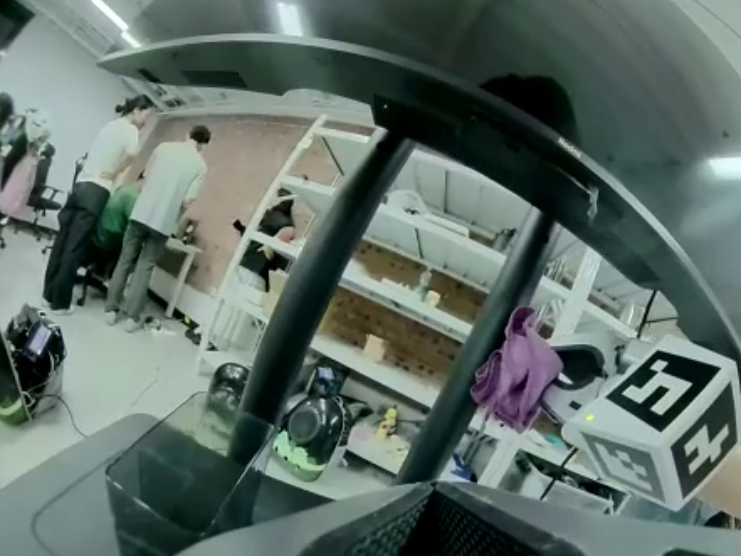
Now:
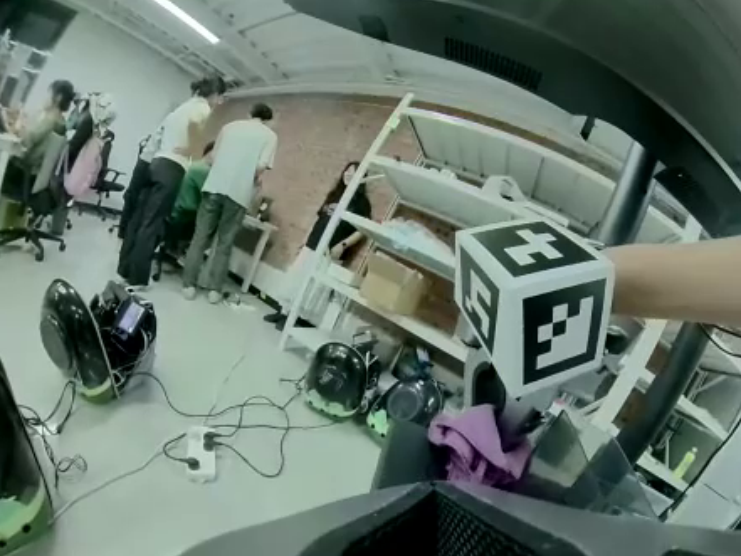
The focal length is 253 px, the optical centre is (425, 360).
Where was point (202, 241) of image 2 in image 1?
[127, 264]
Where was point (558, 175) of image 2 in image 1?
[464, 188]
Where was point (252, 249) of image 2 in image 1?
[177, 272]
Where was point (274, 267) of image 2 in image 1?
[198, 290]
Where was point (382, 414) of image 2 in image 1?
[284, 435]
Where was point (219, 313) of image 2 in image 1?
[138, 338]
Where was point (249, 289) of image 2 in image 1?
[173, 313]
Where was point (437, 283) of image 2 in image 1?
[355, 300]
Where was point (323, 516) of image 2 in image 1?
on the gripper
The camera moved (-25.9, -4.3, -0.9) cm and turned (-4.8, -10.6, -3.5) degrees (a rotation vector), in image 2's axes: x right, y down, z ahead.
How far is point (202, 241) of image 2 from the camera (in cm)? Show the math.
Match in image 1: (127, 264)
Lens distortion: too large to triangulate
Depth ≈ 151.1 cm
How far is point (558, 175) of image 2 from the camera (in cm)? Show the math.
Match in image 1: (464, 188)
Lens distortion: too large to triangulate
Depth ≈ 127.6 cm
